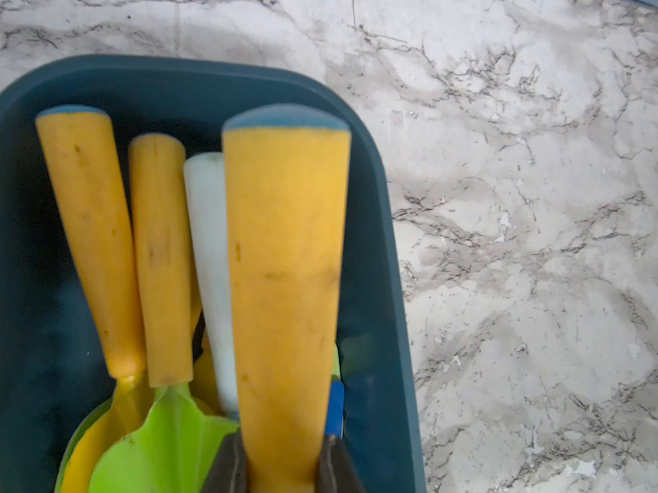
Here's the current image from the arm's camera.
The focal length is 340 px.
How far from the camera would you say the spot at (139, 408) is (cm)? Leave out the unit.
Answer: 13.3
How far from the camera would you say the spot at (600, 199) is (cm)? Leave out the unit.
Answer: 34.2
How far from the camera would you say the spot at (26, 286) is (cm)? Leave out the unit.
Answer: 12.0
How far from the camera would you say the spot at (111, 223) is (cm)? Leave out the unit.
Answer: 12.2
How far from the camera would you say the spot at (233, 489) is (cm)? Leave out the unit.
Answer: 6.8
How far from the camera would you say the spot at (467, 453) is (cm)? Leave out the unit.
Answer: 24.8
